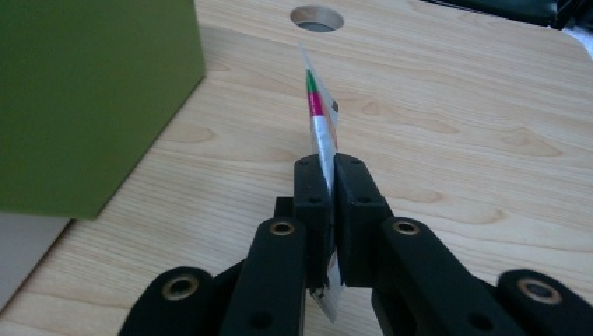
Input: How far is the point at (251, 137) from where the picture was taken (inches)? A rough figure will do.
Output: 7
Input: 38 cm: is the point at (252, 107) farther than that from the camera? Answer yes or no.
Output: No
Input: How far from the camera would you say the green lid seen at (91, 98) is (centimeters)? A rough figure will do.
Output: 12
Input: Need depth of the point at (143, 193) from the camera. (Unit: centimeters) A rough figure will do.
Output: 15
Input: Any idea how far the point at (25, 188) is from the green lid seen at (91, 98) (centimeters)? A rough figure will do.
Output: 4
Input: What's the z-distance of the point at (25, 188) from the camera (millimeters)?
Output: 106
